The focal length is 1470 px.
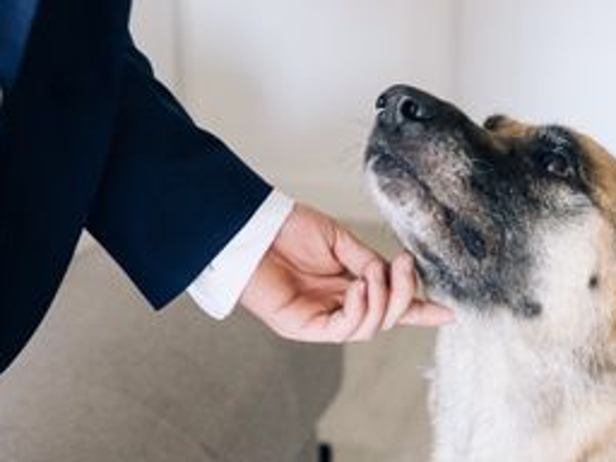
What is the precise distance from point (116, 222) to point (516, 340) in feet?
1.88

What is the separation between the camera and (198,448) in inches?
67.8

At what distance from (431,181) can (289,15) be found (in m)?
2.25

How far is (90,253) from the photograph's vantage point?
2.15m

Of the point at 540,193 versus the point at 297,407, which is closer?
the point at 540,193

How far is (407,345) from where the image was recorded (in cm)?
311

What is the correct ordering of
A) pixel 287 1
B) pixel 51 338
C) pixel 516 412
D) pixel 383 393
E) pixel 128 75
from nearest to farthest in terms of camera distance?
pixel 128 75, pixel 516 412, pixel 51 338, pixel 383 393, pixel 287 1

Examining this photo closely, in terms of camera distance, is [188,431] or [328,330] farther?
[188,431]

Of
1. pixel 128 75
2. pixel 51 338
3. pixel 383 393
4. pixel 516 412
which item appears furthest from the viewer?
pixel 383 393

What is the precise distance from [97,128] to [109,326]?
38.4 inches

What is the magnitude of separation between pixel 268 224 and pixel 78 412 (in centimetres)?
65

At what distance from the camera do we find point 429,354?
3044 mm

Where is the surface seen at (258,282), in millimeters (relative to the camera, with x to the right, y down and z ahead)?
(-37, 38, 1094)

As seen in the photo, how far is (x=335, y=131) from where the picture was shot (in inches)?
147

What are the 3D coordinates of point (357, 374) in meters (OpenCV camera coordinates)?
(0.10, 0.29, 2.98)

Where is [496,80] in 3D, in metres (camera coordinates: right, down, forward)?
(0.46, -0.37, 3.67)

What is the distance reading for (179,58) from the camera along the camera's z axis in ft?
12.2

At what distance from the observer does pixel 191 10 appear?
12.1ft

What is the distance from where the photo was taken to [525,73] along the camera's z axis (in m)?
3.65

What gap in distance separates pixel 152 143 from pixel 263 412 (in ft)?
3.01

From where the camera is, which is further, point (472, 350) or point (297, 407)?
point (297, 407)

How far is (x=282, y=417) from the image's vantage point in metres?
1.94

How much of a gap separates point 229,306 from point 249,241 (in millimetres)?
54
